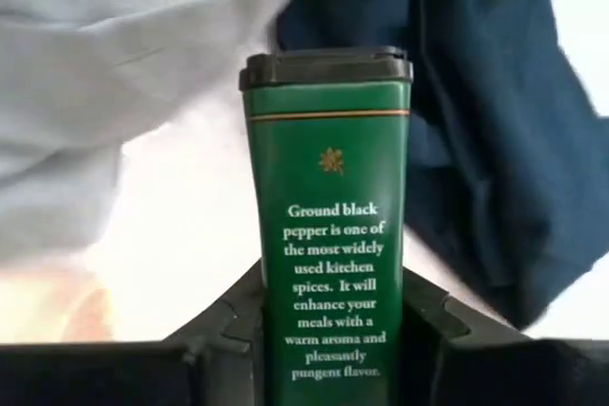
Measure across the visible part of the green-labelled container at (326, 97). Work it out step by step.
Actual span ≈ 2.6 cm
Edges: (261, 226), (402, 226)
Span in the image = 402 - 261 = 141 px
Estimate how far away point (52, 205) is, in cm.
15.6
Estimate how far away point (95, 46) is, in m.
0.118
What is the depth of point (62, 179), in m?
0.154
